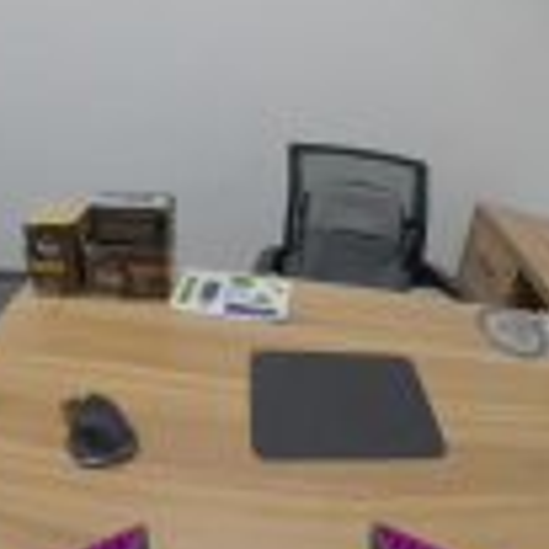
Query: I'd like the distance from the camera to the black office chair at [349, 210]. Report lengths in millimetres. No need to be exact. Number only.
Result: 1235
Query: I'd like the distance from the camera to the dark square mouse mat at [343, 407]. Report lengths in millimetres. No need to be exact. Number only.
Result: 600
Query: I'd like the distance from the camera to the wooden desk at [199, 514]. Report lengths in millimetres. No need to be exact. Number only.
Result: 439
